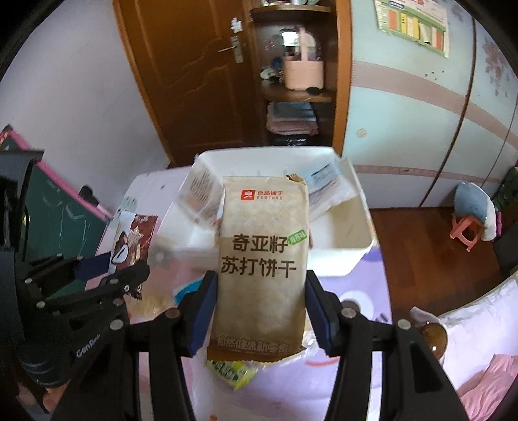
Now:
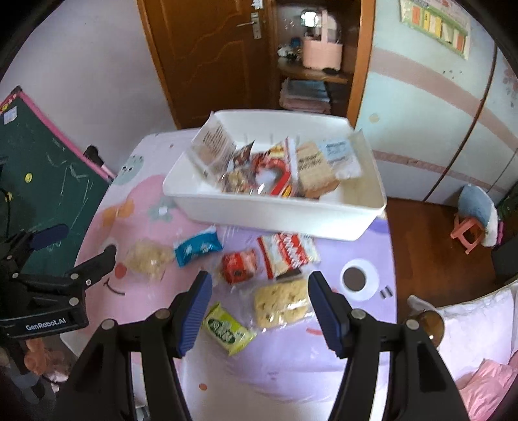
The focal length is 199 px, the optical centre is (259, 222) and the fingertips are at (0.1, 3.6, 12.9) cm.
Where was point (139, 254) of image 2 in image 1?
[141, 301]
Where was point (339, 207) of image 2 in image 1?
[330, 251]
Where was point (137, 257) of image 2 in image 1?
[140, 305]
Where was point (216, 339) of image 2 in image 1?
[221, 377]
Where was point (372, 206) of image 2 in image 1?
[360, 246]
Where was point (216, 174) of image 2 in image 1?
[207, 219]
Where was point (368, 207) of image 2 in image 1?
[357, 248]
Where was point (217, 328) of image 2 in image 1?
[221, 367]
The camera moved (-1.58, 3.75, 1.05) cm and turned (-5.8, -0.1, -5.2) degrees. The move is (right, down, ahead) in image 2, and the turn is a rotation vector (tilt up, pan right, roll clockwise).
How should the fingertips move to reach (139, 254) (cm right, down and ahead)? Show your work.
Same point in image 1: (141, 301)
Lens distortion: too large to triangulate
Depth: about 27.9 cm
Right of the camera: about -19.9 cm
Down from the camera: about 5.3 cm
Offset = (right, down, depth) - fingertips = (-19.9, 5.3, 27.9) - (0.1, 3.6, 12.9) = (-20.0, 1.7, 15.0) cm
Would closing now pinch that exact spot? no
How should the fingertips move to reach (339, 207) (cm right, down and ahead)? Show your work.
Same point in image 1: (330, 251)
Lens distortion: too large to triangulate
Depth: about 21.8 cm
Right of the camera: about 9.2 cm
Down from the camera: about -1.8 cm
Offset = (right, down, depth) - fingertips = (9.2, -1.8, 21.8) - (0.1, 3.6, 12.9) = (9.1, -5.4, 8.9) cm
Would closing now pinch that exact spot? no
